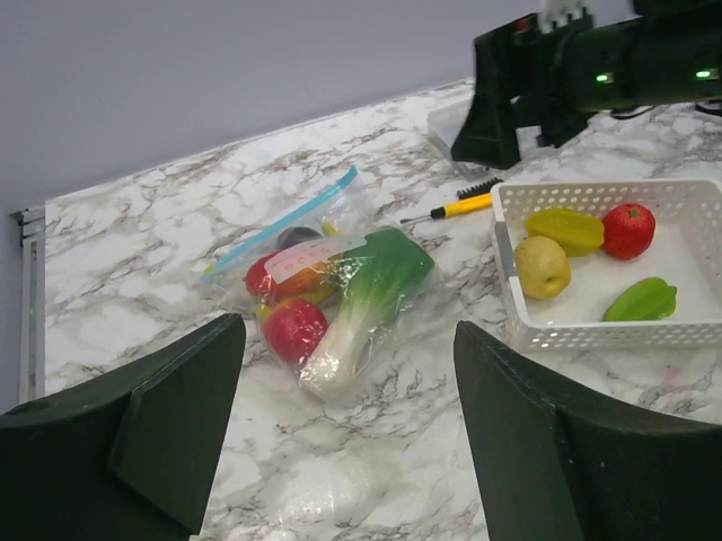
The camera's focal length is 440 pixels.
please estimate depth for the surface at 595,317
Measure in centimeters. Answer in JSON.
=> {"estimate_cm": 54.4}
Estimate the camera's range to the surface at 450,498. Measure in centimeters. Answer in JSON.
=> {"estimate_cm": 44.1}
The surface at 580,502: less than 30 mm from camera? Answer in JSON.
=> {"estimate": false}
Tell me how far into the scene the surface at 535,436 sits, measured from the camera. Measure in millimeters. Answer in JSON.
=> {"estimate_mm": 78}
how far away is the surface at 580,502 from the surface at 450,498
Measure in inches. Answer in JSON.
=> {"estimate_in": 16.8}
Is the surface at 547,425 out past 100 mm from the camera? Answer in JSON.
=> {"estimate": false}
